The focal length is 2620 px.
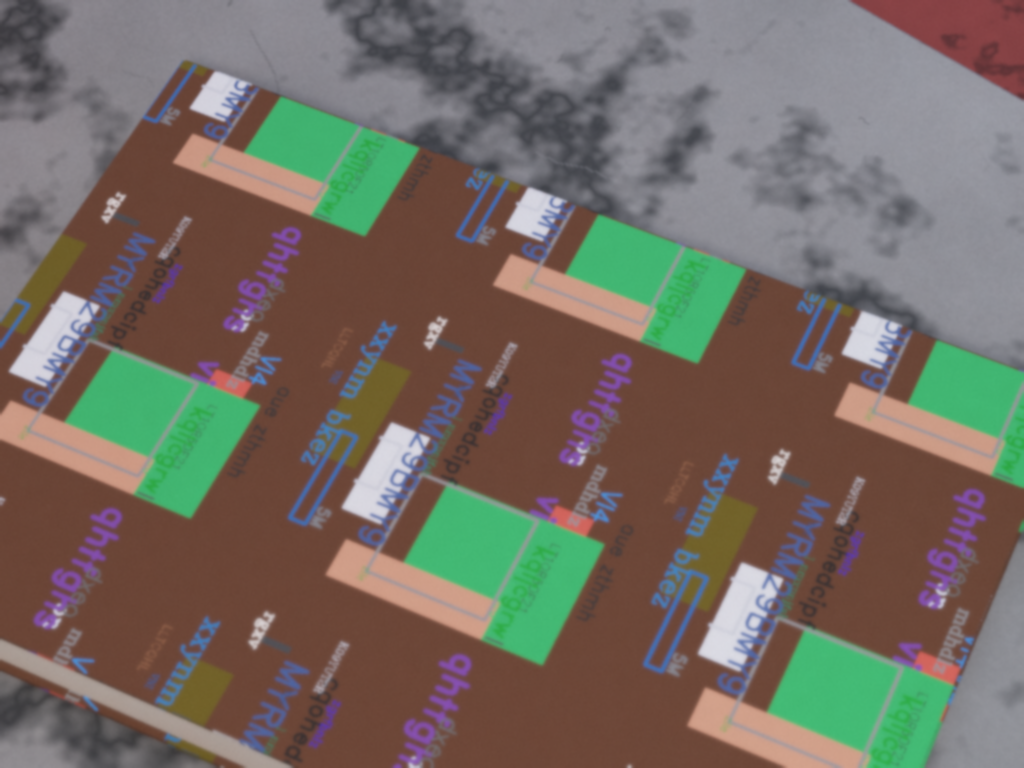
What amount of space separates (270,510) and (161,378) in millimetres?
32

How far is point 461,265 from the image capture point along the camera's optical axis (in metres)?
0.453

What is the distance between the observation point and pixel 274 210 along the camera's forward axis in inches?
18.10

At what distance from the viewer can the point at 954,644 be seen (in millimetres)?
413

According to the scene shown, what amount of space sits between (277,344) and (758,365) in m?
0.082

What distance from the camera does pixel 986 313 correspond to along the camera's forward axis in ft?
1.526

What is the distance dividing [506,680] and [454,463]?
41 millimetres

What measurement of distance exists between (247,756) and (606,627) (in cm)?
6.0

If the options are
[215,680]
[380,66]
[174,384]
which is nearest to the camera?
[215,680]

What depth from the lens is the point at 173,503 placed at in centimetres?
42.7

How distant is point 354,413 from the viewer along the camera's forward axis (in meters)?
0.437

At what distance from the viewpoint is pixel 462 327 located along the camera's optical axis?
446mm

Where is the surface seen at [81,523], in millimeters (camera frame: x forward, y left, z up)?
(425, 70, -23)

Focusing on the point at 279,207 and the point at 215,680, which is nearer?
the point at 215,680

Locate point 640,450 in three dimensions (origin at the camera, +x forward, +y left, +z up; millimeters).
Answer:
(433, -21, -11)

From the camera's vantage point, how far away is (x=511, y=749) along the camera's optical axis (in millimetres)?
403

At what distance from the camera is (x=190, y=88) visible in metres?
0.475

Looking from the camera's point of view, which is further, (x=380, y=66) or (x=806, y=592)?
(x=380, y=66)

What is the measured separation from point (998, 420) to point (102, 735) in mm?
156

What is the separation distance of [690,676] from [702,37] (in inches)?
5.68

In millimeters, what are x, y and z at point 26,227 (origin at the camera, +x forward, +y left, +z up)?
(475, 88, 28)

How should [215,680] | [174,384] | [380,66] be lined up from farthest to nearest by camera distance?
[380,66]
[174,384]
[215,680]
